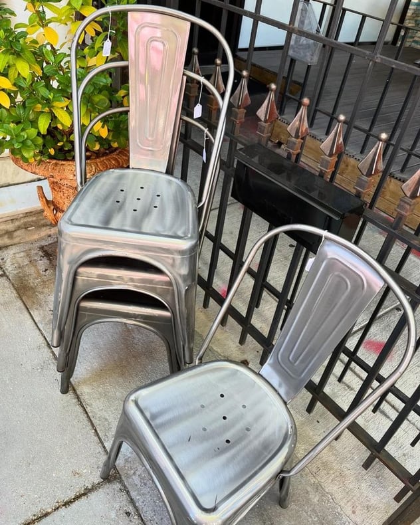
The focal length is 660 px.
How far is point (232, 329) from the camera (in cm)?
222.5
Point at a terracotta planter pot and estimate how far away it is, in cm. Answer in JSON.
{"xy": [67, 179], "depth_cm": 214.3}
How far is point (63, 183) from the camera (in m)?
2.169
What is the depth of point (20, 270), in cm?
231.7
